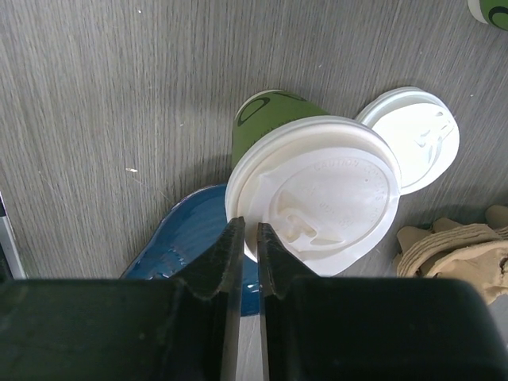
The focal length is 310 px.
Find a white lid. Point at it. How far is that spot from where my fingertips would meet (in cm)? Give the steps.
Where the fingertips would meet: at (249, 227), depth: about 14.9 cm
White lid: at (327, 194), depth: about 14.5 cm
Forward = object depth - fingertip depth = 14.5 - 14.9 = -0.4 cm
Right of the fingertips: about 3.6 cm
Down from the fingertips: about -1.6 cm
Straight-line distance = sqrt(forward^2 + right^2 + down^2) = sqrt((-0.4)^2 + 3.6^2 + (-1.6)^2) = 4.0 cm
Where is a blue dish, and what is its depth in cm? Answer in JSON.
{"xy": [194, 224], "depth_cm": 25.3}
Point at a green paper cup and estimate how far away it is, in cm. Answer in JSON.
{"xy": [490, 12], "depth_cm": 21.0}
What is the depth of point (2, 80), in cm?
19.4
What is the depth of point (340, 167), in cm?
13.7
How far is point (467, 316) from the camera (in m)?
0.031
